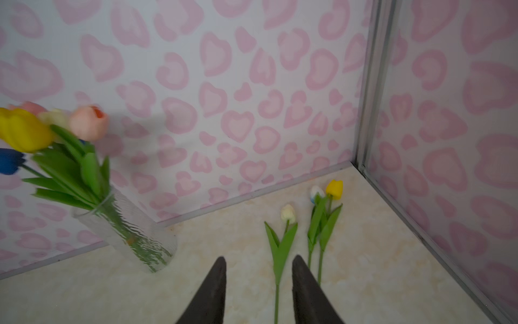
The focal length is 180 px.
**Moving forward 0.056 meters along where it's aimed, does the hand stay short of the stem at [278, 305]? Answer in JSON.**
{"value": true}

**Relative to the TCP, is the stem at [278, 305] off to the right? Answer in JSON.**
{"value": true}

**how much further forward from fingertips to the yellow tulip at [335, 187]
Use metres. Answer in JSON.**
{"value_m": 0.281}

